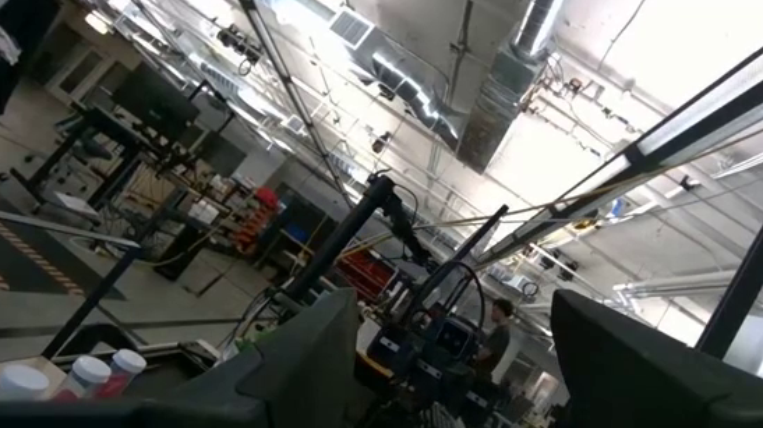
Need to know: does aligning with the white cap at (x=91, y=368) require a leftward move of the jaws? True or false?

True.

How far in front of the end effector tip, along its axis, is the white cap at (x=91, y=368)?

19.2 cm in the pointing direction.

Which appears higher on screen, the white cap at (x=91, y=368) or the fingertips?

In the picture, the fingertips appear higher than the white cap at (x=91, y=368).

